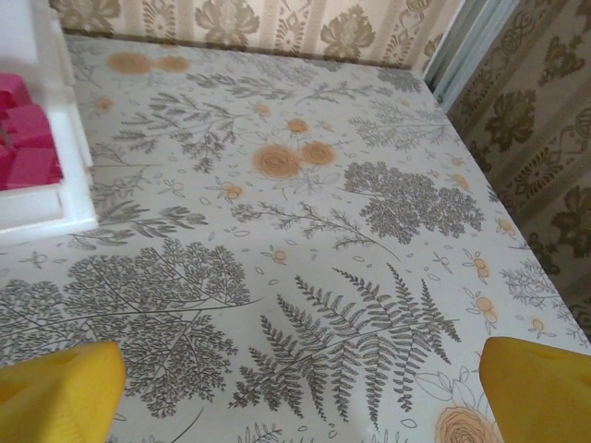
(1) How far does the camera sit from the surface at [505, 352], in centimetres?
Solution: Approximately 8 cm
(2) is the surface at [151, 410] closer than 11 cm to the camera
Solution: No
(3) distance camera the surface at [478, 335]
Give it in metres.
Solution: Approximately 0.25 m
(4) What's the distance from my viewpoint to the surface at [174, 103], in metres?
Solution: Approximately 0.33 m
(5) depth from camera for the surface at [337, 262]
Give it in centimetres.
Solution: Approximately 26 cm
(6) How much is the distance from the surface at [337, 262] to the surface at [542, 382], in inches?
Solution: Approximately 8 in
